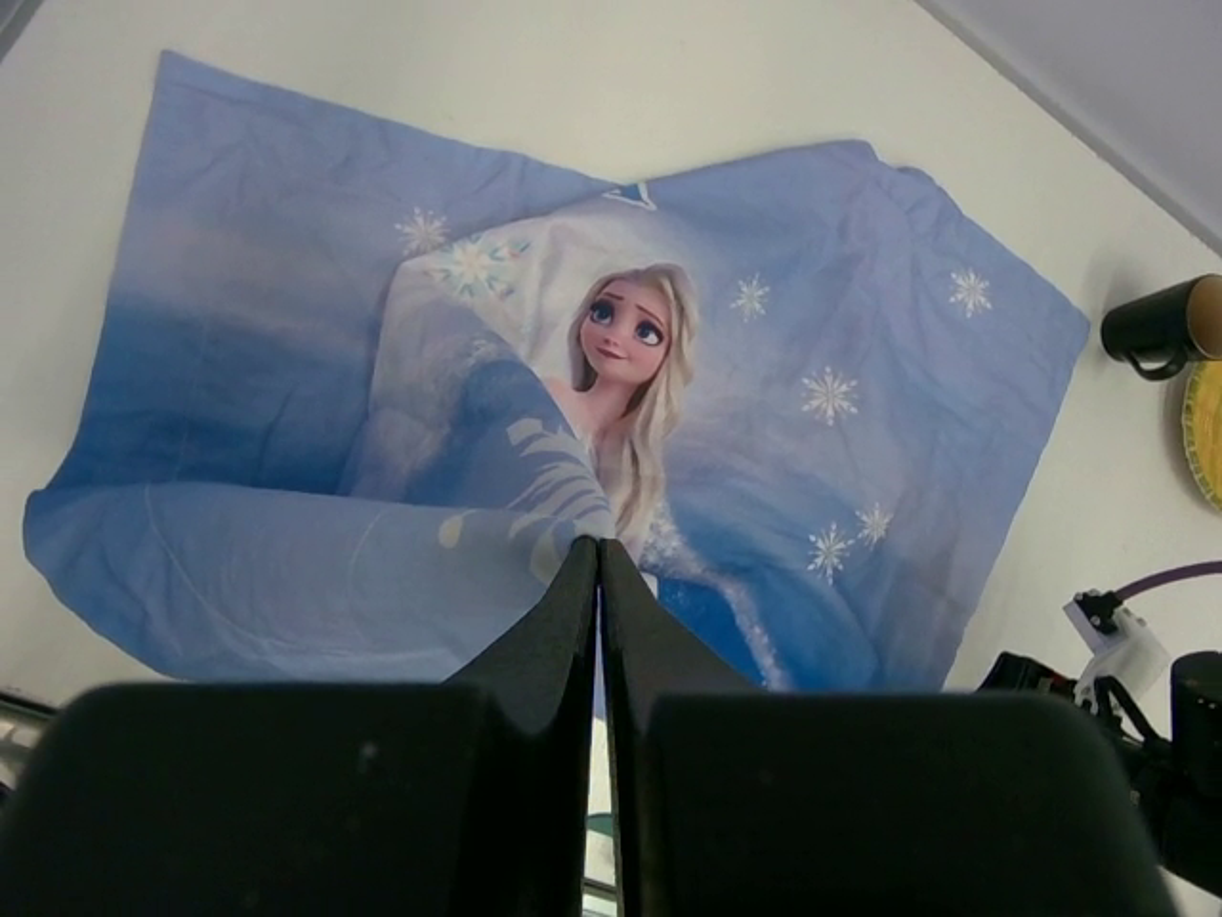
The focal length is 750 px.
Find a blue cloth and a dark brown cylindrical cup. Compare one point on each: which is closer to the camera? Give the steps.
Blue cloth: at (325, 476), depth ≈ 42.9 cm
Dark brown cylindrical cup: at (1169, 329), depth ≈ 59.0 cm
Compare the depths: 42.9 < 59.0
Answer: blue cloth
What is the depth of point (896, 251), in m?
0.567
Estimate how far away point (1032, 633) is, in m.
0.608
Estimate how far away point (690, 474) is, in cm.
48.6
